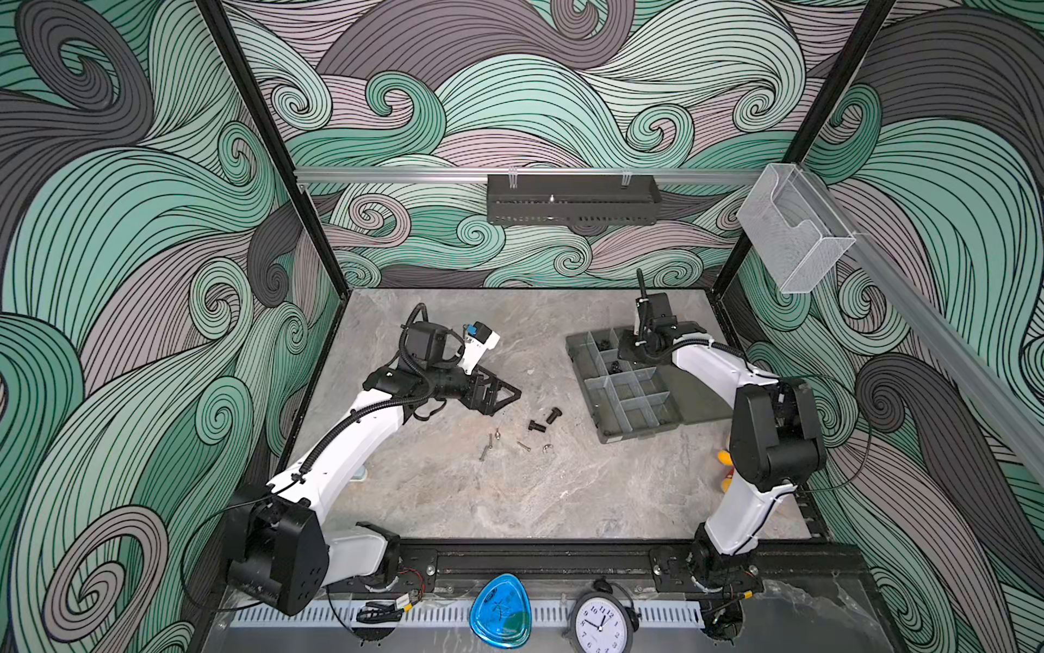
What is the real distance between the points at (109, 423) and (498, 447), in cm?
65.5
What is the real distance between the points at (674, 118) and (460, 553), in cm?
102.7
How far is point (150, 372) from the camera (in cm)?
61.6
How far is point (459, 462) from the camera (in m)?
0.893
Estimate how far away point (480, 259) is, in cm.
117.9
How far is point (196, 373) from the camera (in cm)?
70.6
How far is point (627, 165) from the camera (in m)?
0.964
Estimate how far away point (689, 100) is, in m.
0.860
